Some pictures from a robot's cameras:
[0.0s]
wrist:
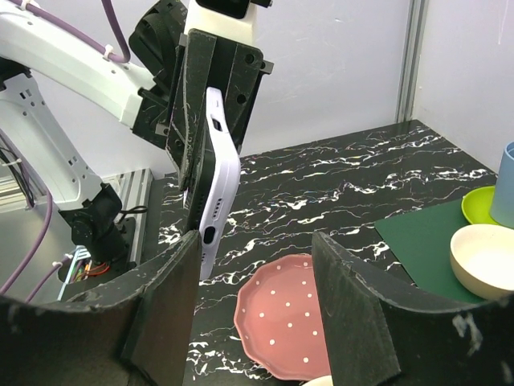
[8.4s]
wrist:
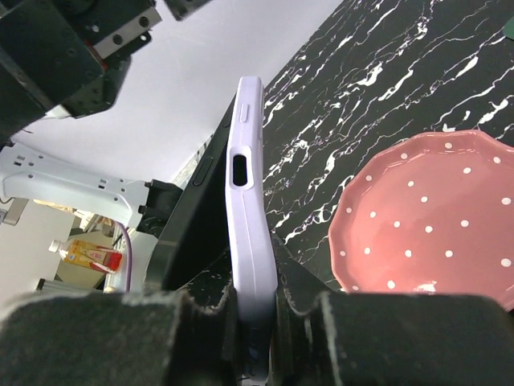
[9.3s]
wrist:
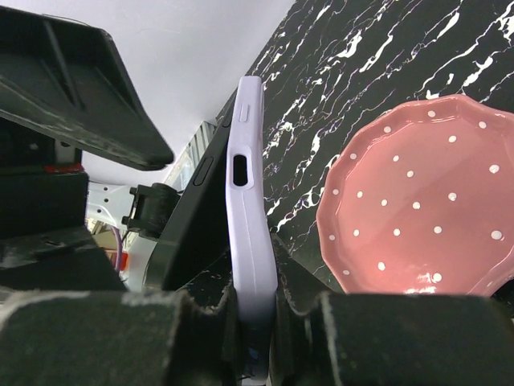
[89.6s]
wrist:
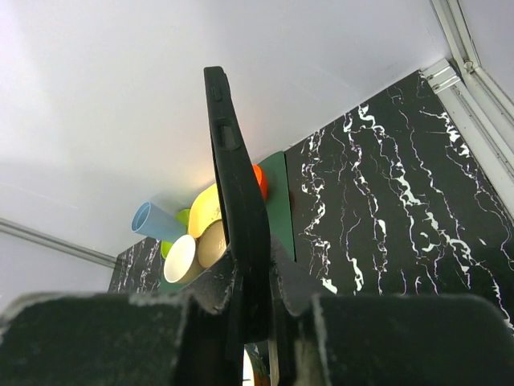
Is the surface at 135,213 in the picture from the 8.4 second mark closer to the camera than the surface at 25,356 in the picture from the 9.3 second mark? no
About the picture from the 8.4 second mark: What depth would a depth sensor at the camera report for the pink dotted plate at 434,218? 29.2 centimetres
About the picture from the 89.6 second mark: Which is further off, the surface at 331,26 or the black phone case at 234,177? the surface at 331,26
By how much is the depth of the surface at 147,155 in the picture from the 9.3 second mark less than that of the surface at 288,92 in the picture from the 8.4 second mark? 49.5 centimetres
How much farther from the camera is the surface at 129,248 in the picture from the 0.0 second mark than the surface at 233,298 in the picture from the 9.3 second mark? 51.9 centimetres
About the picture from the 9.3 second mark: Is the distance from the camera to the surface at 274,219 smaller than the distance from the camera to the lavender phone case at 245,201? no
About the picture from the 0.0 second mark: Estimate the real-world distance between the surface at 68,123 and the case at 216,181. 77.2 centimetres
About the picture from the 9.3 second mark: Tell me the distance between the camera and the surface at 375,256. 29.3 centimetres
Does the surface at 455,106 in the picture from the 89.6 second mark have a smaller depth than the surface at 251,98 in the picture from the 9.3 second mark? no
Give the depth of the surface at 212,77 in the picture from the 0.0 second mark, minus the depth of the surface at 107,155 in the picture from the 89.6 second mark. -50.0 centimetres
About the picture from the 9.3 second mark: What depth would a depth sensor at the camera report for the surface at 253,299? 8.0 centimetres
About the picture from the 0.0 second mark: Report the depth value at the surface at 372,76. 81.4 centimetres
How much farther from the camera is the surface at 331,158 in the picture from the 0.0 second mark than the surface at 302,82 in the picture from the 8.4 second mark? 18.8 centimetres
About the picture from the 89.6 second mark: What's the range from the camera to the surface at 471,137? 45.6 centimetres
